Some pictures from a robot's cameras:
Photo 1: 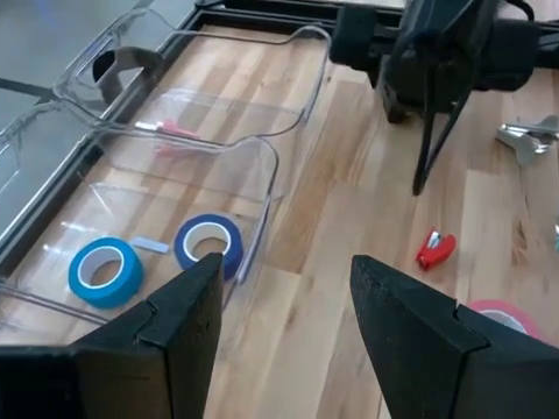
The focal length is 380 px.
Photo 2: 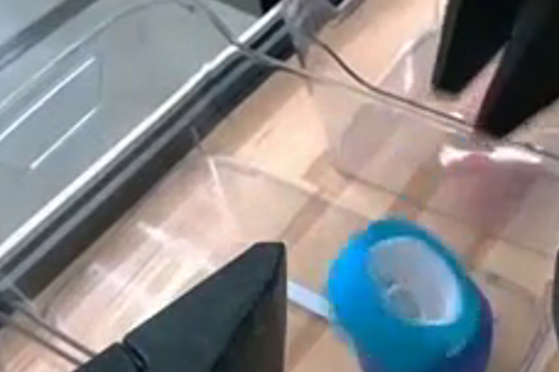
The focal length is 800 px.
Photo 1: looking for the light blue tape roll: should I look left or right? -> left
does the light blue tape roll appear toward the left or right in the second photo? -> right
